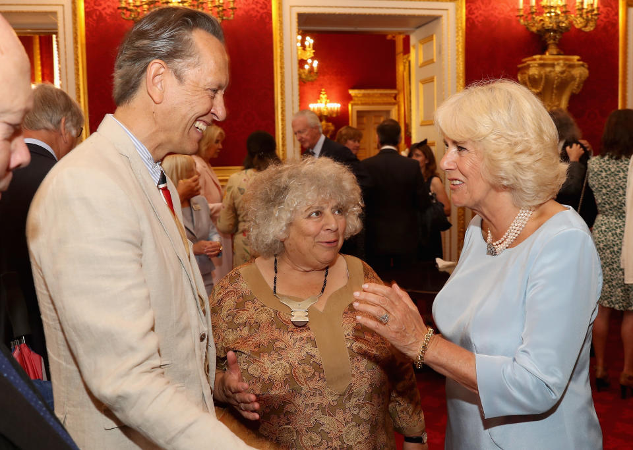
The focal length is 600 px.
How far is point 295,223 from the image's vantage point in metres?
2.27

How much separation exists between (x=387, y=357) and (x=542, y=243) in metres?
0.71

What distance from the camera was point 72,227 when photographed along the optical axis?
1.07m

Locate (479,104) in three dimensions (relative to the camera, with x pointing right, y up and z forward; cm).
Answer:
(45, 34, 167)

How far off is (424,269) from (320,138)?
1751mm

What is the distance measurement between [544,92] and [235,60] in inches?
149

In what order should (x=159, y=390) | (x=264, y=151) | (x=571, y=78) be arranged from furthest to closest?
(x=571, y=78), (x=264, y=151), (x=159, y=390)

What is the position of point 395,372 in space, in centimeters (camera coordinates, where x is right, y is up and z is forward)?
(27, -50, 205)

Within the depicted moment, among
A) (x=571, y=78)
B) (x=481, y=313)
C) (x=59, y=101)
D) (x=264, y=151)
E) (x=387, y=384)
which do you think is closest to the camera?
(x=481, y=313)

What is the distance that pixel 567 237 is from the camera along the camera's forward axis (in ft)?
4.95

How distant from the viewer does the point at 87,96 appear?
6.56 m

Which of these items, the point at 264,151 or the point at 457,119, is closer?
the point at 457,119

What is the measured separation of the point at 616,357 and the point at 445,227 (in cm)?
181

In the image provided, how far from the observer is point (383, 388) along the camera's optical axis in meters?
2.01

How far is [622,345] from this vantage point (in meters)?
5.48

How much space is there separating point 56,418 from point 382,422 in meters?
1.31

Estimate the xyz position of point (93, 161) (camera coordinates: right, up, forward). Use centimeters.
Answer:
(-43, 12, 117)

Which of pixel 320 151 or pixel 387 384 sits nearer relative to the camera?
pixel 387 384

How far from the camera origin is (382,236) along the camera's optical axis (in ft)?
17.2

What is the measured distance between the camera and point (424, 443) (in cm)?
209

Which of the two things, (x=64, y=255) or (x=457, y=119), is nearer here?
(x=64, y=255)

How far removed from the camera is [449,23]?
7.19 metres

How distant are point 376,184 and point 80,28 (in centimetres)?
376
